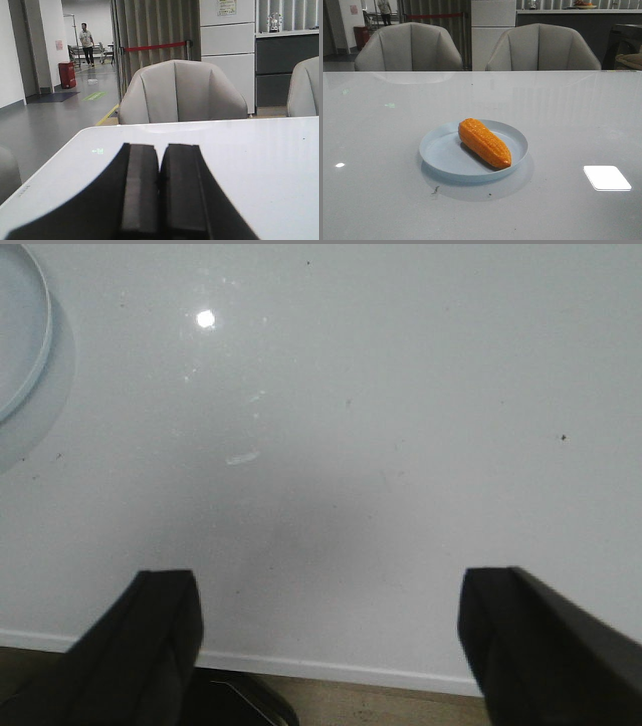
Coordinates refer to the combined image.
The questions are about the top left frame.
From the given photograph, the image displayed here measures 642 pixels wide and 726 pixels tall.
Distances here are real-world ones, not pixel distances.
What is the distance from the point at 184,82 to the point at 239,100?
0.24m

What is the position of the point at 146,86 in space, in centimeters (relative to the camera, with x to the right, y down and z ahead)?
(-5.3, -13.3, 116.9)

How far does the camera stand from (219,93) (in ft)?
3.70

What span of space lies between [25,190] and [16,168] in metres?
0.24

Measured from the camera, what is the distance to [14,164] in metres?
0.78

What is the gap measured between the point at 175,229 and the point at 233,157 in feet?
1.97

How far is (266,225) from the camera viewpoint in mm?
428

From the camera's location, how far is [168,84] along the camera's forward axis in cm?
119.9

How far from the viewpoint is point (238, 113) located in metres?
1.08

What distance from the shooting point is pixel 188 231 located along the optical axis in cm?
7.2

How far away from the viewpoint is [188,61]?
48.53 inches

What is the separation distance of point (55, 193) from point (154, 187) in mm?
525

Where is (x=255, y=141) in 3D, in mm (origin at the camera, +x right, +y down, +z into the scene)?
(237, 53, 729)

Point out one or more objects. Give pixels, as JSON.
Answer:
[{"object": "person", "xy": [88, 43]}, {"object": "red bin", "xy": [67, 74]}]

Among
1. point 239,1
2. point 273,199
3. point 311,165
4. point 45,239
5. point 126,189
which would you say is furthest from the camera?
point 239,1

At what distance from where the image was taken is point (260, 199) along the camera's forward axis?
1.609 feet

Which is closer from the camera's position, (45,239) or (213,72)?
(45,239)

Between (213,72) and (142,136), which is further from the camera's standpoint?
(213,72)
